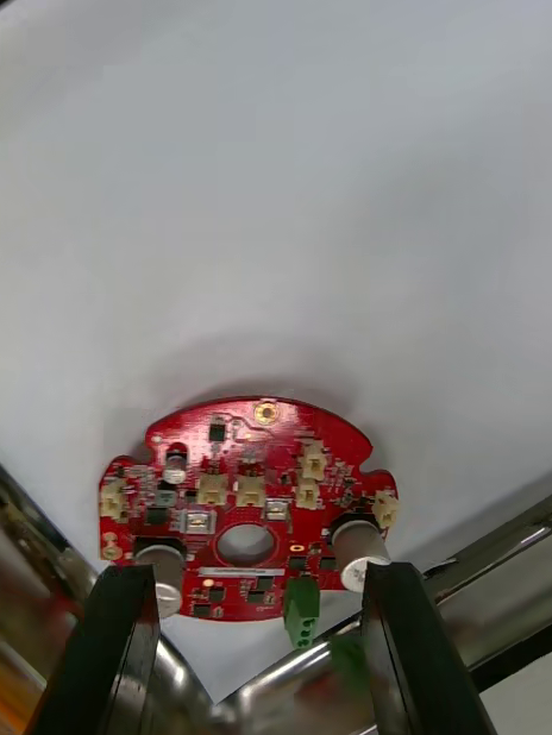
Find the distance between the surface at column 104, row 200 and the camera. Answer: about 0.124 meters
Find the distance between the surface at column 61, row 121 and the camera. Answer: about 0.118 meters
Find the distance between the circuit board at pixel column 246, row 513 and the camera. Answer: about 0.143 meters
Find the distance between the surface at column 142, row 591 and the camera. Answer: about 0.095 meters
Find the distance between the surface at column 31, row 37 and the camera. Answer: about 0.112 meters
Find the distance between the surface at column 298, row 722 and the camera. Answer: about 0.157 meters
